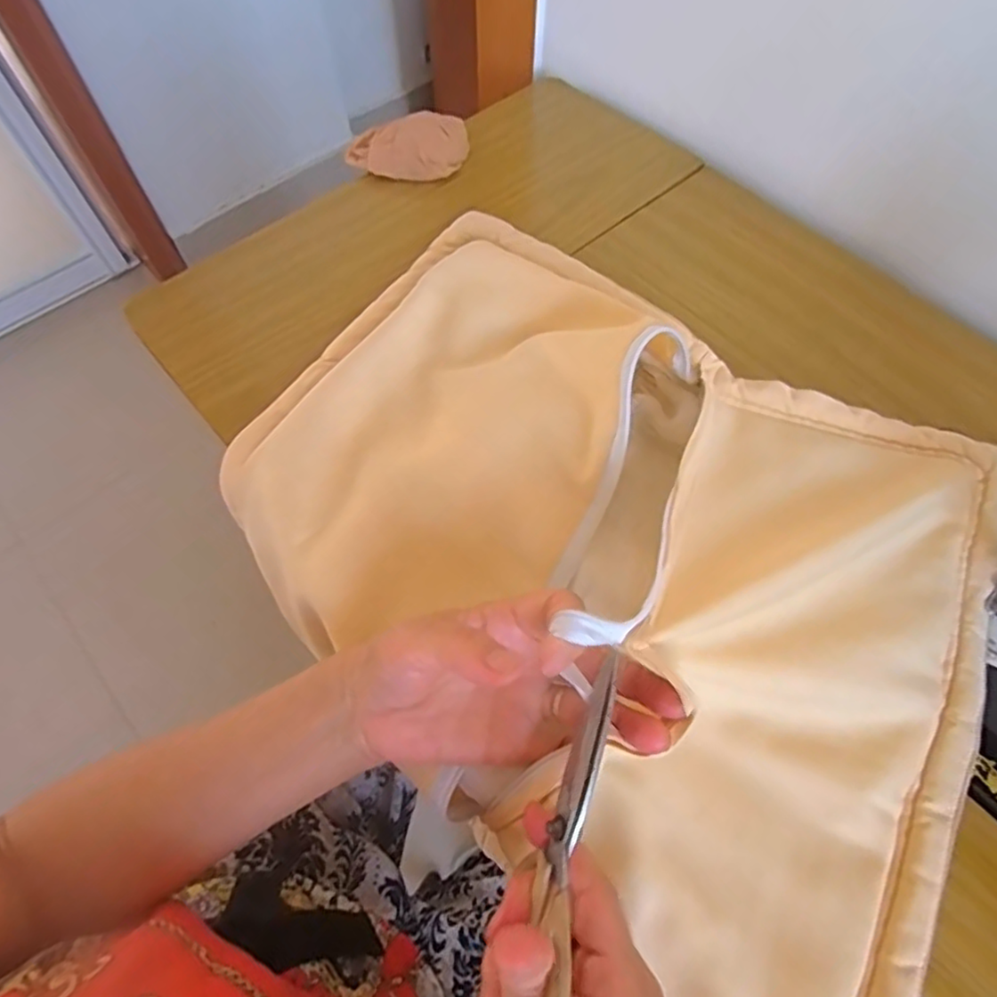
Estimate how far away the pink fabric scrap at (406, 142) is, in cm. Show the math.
Opposite edges: (347, 149), (469, 149)
Actual size ≈ 9.6 cm
Size in the image = 469 − 347 = 122 px
Focal length ≈ 630 px
Depth = focal length × actual size / size in the image = 630 × 9.6 / 122 = 49.6 cm
